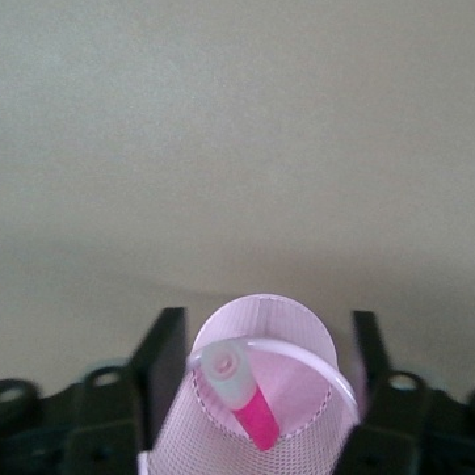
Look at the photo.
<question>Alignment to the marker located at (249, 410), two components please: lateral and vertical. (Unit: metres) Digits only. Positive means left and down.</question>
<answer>(+0.010, +0.041)</answer>
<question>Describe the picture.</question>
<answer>A pale pink mesh container with a handle, holding a pink and white marker-like object, sits between two black gripper fingers against a plain greyish-beige surface.</answer>
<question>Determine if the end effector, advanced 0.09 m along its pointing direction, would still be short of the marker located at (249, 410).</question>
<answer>no</answer>
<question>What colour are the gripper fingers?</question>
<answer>The gripper fingers are black.</answer>
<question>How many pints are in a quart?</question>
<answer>Two pints.</answer>
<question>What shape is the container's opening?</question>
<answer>The container's opening is round.</answer>
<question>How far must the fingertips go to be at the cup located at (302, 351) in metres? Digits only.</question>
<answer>0.027</answer>
